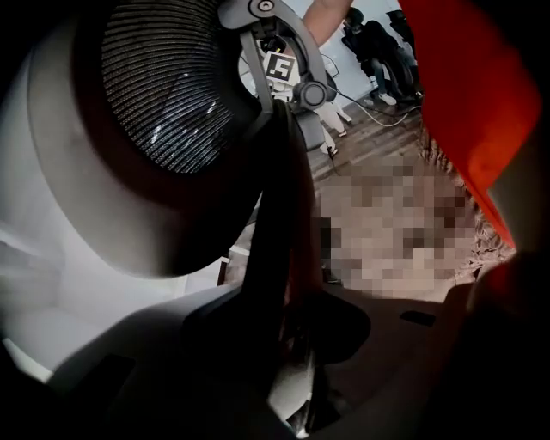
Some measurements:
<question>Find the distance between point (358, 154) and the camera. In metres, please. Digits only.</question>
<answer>1.13</answer>
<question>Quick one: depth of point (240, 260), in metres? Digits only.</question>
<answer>1.56</answer>
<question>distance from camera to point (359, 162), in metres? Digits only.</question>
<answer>1.09</answer>
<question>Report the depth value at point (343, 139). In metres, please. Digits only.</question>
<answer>1.36</answer>
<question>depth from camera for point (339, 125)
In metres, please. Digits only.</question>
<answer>1.33</answer>
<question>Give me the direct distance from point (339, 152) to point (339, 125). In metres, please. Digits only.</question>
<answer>0.42</answer>
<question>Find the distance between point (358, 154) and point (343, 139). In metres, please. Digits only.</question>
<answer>0.39</answer>
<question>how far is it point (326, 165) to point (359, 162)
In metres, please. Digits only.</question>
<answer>0.39</answer>
